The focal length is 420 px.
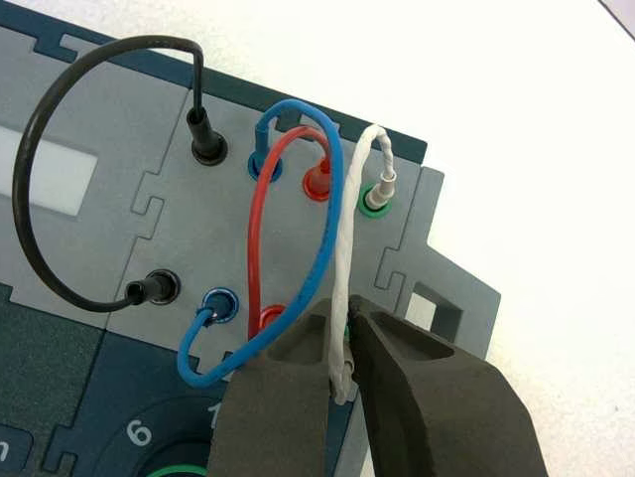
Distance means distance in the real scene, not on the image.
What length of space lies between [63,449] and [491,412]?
0.156 m

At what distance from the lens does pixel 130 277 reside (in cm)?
16.1

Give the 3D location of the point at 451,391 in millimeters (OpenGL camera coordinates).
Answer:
(24, -27, -76)

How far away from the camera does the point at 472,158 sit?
0.881 feet

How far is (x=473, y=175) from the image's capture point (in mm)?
268

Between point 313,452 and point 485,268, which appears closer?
point 313,452

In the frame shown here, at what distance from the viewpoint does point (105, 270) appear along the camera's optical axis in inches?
6.32

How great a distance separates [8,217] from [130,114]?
2.36 inches

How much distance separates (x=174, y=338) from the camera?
161mm

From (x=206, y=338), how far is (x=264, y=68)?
17.5cm

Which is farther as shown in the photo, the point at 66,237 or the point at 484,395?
the point at 66,237

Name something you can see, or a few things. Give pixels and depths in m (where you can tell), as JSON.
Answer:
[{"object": "white wire", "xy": [343, 238]}, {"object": "green-ringed socket", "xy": [374, 207], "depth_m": 0.164}]

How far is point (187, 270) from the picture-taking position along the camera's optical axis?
0.163 meters

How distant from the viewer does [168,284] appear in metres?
0.158

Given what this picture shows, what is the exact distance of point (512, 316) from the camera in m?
0.263

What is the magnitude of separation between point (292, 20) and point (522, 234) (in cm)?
19.9

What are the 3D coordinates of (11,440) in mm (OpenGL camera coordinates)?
(-111, -74, -153)

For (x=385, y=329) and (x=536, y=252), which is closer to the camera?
(x=385, y=329)
